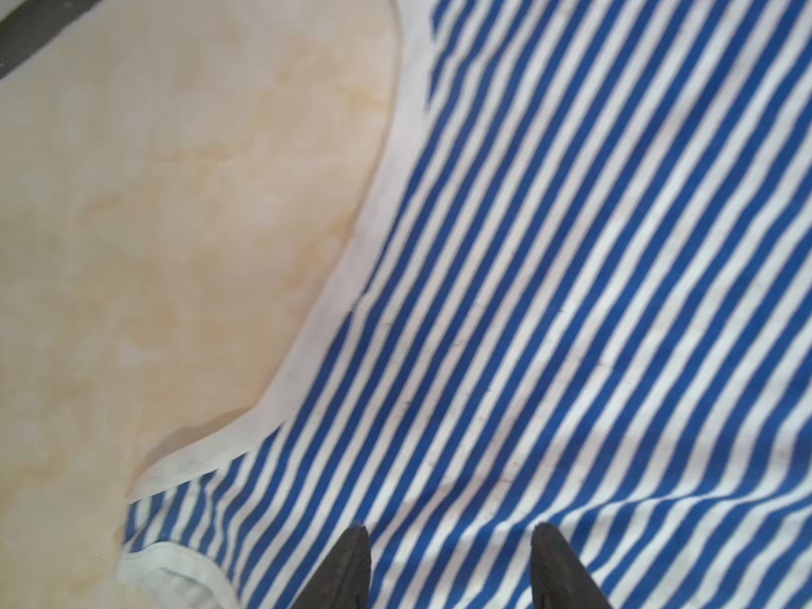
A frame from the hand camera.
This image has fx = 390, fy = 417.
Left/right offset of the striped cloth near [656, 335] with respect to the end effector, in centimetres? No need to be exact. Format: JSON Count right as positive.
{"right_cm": 7}
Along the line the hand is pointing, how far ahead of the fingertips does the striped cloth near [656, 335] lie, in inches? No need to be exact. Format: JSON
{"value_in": 2}
